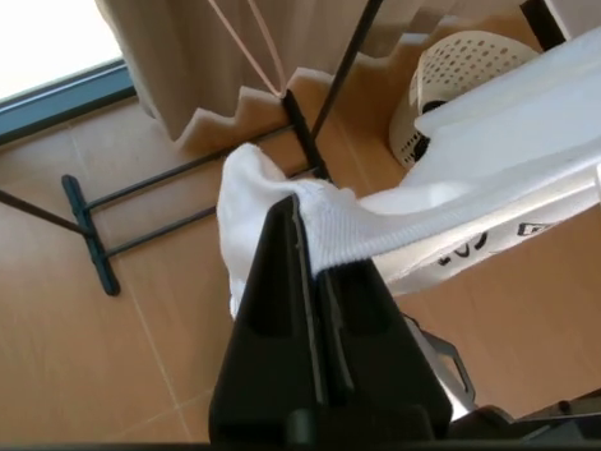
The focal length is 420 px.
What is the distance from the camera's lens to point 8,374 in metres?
1.20

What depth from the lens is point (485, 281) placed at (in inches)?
57.80

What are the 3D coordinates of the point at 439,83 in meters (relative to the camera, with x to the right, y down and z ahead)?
(0.478, -0.491, 1.466)

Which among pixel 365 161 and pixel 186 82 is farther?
pixel 365 161

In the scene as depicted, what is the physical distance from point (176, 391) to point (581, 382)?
1.33m

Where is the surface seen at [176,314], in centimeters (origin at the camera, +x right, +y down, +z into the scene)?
(-39.3, 28.3, 129.0)

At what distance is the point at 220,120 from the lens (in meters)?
1.41

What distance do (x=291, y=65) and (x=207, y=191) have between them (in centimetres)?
48.8

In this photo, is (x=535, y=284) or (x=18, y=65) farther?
(x=535, y=284)

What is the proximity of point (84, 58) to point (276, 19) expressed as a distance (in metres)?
0.62

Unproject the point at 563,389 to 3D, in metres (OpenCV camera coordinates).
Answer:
(0.871, 0.544, 1.421)

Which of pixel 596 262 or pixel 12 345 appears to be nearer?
pixel 12 345

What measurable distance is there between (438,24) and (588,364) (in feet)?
4.18

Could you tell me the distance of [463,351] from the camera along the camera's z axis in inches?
55.36

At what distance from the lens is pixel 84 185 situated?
129.6cm

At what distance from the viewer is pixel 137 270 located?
4.251ft

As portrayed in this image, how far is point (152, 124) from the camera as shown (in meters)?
1.36

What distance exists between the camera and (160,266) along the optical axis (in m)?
1.31

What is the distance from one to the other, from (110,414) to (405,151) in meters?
1.24

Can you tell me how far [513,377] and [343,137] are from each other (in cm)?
98.9

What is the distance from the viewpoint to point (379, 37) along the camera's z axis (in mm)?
1401
